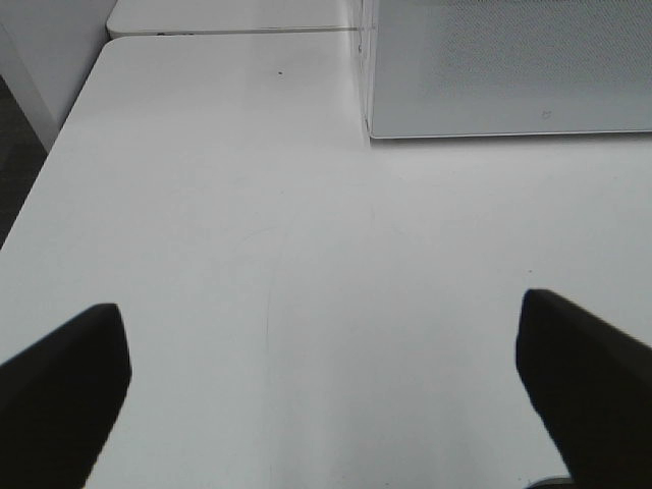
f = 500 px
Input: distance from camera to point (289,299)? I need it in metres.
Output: I'd estimate 0.42 m.
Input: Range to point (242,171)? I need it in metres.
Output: Around 0.52 m.
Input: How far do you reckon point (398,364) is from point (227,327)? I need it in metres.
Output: About 0.14 m apart.
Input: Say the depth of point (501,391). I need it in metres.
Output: That's 0.37 m.
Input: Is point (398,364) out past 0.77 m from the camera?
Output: no
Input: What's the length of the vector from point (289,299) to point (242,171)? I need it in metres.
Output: I get 0.17 m.
